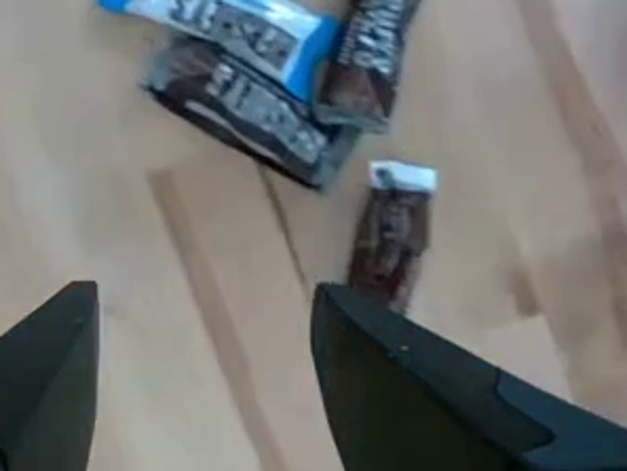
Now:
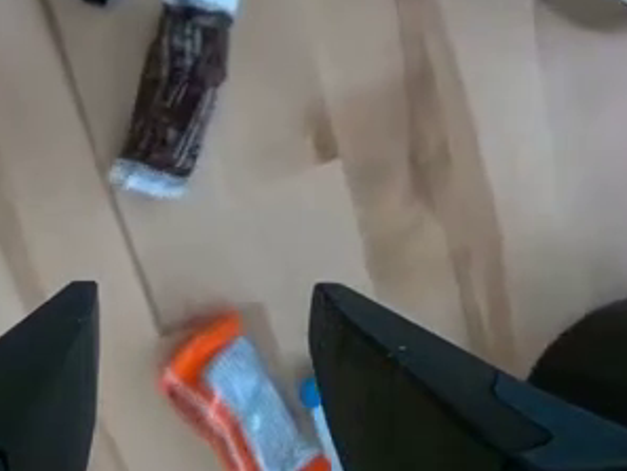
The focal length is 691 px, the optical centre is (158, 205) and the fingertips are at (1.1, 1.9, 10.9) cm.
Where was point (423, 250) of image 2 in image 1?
out of view
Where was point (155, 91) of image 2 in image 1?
[366, 260]
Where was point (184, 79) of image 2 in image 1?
[396, 248]
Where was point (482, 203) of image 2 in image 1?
out of view
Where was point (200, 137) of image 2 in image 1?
[408, 297]
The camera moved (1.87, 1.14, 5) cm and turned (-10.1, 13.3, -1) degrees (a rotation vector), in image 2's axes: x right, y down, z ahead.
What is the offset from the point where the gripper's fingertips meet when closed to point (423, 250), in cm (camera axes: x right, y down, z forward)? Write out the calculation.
Same point in image 1: out of view, so can't triangulate
Depth ≈ 27.8 cm
Right of the camera = (x − centre x) × depth / focal length = (423 − 158) × 27.8 / 691 = 10.7 cm
Down from the camera = (y − centre y) × depth / focal length = (250 − 205) × 27.8 / 691 = 1.8 cm
From the fingertips = (right, down, depth) − fingertips = (10.7, 1.8, 27.8) − (1.1, 1.9, 10.9) = (9.6, -0.1, 16.9) cm
Between the fingers? no
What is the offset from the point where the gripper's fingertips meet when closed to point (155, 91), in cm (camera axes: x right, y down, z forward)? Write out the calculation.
Same point in image 1: (366, 260)
Lens distortion: small
Corrected for the turn = (366, 260) rotated by (10.1, -13.3, 1) degrees = (200, 140)
Shift in y = 140 − 91 = 49 px
Pixels from centre = 140 − 205 = -65 px
Depth = (focal length × move down − pixels from centre × move ahead) / shift = (691 × 1.14 − (-65) × 5) / 49 = (787.74 − (-325)) / 49 = 1112.74 / 49 = 22.7 cm
Right of the camera = (x − centre x) × depth / focal length = (155 − 158) × 22.7 / 691 = -0.1 cm
Down from the camera = (y − centre y) × depth / focal length = (91 − 205) × 22.7 / 691 = -3.7 cm
From the fingertips = (right, down, depth) − fingertips = (-0.1, -3.7, 22.7) − (1.1, 1.9, 10.9) = (-1.2, -5.6, 11.8) cm
Between the fingers? no
